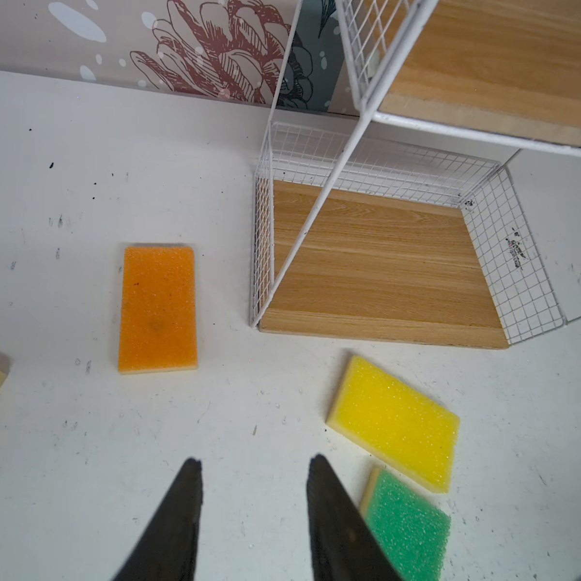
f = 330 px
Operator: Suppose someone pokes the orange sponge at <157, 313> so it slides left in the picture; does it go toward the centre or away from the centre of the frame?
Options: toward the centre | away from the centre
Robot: away from the centre
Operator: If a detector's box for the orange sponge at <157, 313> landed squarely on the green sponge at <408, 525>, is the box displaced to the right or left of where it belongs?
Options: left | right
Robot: right
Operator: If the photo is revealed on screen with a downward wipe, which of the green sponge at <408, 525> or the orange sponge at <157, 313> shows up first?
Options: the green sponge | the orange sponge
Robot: the orange sponge
